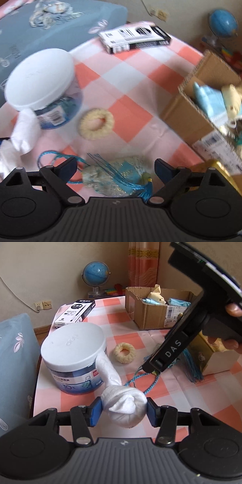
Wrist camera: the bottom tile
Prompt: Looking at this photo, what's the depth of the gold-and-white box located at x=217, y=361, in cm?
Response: 20.3

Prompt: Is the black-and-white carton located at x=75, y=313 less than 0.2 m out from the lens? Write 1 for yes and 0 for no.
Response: 0

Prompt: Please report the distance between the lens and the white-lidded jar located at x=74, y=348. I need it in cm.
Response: 17.6

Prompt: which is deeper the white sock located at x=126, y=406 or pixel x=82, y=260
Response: pixel x=82, y=260

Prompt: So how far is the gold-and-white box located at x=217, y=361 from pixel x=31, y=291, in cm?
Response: 140.7

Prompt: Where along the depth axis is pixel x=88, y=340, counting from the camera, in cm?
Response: 18.6

